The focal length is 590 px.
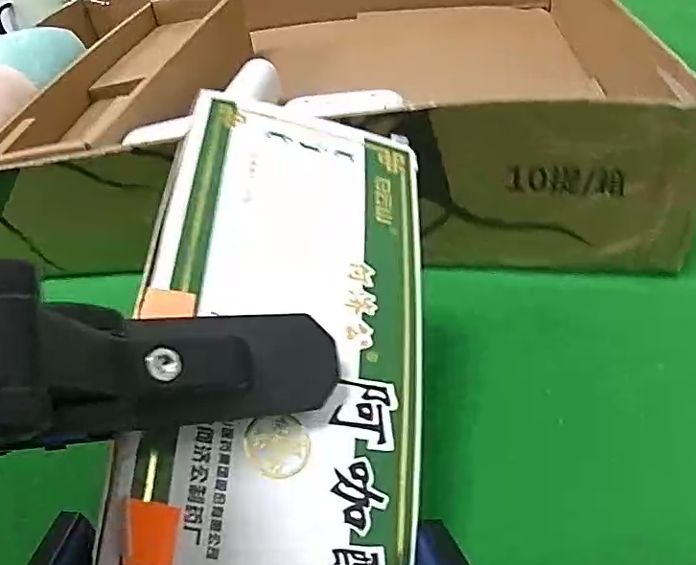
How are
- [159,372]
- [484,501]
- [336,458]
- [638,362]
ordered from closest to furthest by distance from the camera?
[159,372]
[336,458]
[484,501]
[638,362]

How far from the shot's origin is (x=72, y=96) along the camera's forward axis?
1.006ft

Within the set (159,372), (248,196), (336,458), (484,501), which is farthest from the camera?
(484,501)

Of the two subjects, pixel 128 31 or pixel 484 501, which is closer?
pixel 484 501

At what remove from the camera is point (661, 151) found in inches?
8.10

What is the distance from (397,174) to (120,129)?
16.1 cm

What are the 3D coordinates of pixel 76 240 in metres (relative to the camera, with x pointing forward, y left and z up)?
(0.263, 0.129, 0.023)

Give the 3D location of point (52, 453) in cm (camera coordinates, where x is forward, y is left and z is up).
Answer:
(20.4, 11.6, -6.6)

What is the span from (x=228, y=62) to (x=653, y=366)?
318 mm

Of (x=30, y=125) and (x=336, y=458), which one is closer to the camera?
(x=336, y=458)

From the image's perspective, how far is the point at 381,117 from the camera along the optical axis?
8.18 inches

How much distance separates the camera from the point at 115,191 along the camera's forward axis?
0.240m

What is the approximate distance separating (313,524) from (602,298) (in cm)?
17.4

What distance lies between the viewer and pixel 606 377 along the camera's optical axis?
0.202 metres

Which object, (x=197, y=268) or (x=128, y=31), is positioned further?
(x=128, y=31)

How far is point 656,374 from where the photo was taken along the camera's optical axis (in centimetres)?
20.1

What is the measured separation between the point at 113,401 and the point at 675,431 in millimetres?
186

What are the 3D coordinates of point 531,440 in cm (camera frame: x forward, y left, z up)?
(18.7, -6.3, -5.1)

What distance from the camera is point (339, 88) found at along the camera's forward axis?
1.332 feet

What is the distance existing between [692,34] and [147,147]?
535 millimetres

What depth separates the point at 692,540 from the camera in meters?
0.152

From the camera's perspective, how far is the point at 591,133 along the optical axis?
0.671 feet

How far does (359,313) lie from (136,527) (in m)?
0.069
